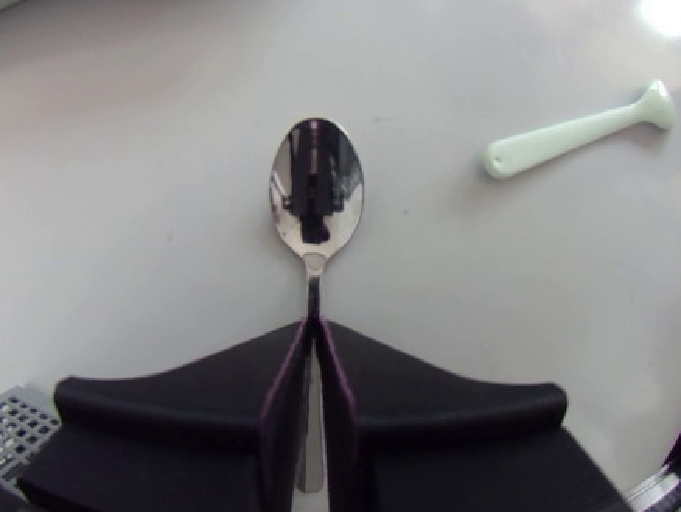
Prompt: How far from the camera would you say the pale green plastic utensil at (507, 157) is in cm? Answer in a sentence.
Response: Seen from the camera, the pale green plastic utensil at (507, 157) lies at a depth of 10.4 centimetres.

